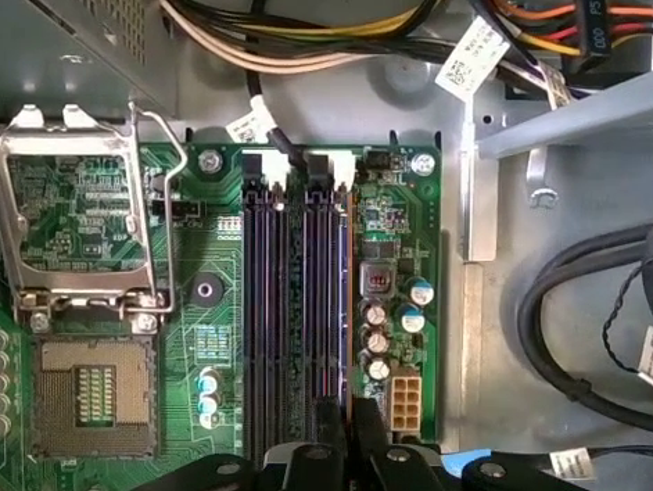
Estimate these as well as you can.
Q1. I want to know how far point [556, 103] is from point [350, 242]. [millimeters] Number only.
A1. 72

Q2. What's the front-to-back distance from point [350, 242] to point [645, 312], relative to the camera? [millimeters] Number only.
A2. 36

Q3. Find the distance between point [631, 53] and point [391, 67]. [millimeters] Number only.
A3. 83

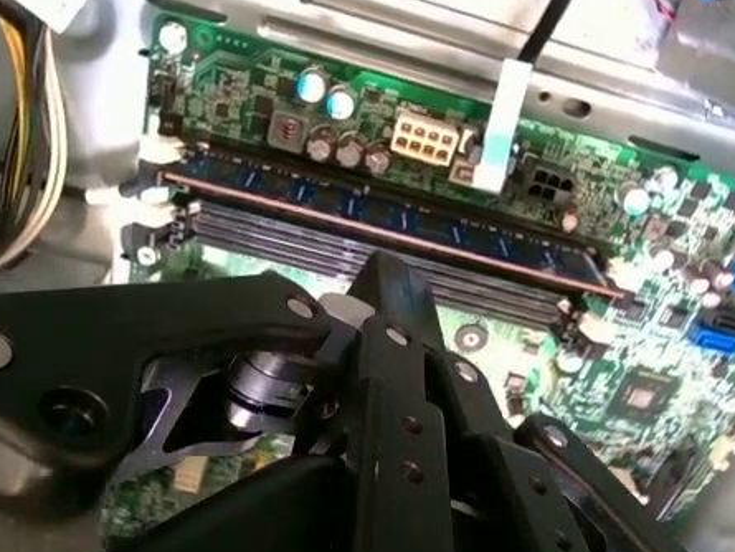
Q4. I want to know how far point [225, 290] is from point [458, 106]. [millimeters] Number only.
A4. 120

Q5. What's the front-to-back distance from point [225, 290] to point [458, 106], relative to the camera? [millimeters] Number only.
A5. 95

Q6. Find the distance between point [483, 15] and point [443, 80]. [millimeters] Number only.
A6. 22

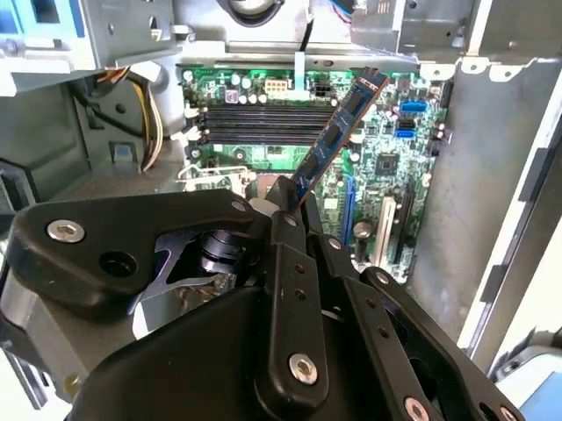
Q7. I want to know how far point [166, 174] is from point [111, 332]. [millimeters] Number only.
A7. 277

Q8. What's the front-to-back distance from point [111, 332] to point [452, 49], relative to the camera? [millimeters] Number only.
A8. 110

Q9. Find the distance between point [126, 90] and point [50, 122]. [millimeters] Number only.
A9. 70

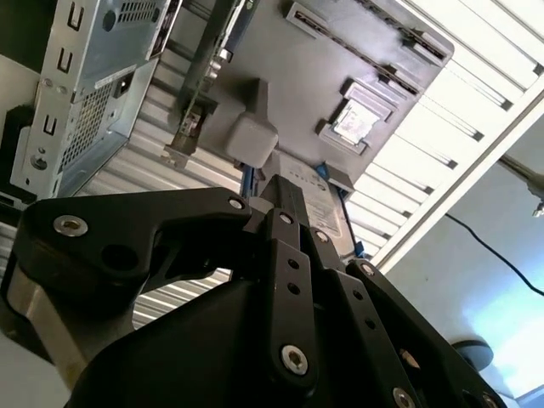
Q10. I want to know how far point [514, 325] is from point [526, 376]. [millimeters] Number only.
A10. 567

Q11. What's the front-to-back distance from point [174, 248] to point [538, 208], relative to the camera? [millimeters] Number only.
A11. 431

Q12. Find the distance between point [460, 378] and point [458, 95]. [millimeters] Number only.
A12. 340

